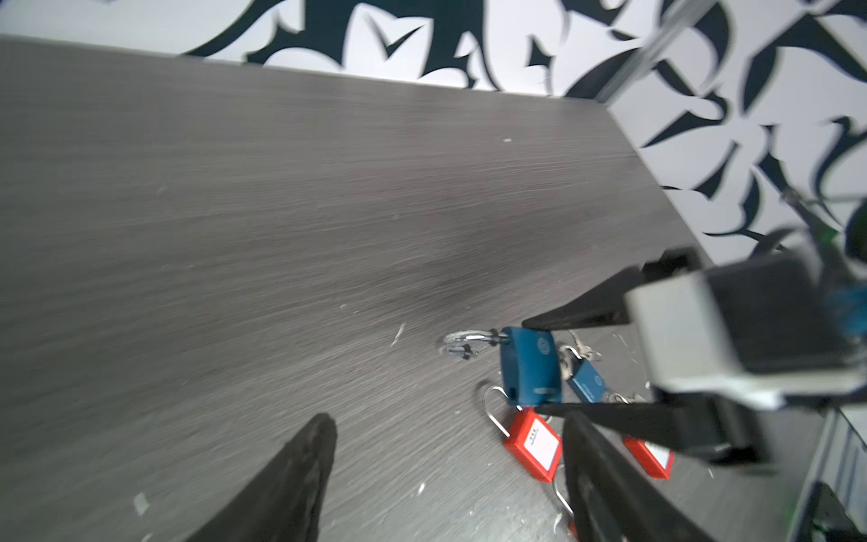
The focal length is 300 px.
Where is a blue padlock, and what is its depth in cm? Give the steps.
Location: (528, 351)
Edges: (501, 368), (559, 362)
Apparent span = sqrt((559 - 501)^2 + (368 - 362)^2) = 58 px
Real span ≈ 3.8 cm
Distance = focal length * real span / apparent span = 300 * 3.8 / 58 = 19.7 cm
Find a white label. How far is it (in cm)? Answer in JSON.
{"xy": [540, 443], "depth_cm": 27.8}
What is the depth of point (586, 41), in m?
0.59
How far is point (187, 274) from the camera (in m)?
0.24
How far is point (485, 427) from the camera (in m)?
0.28
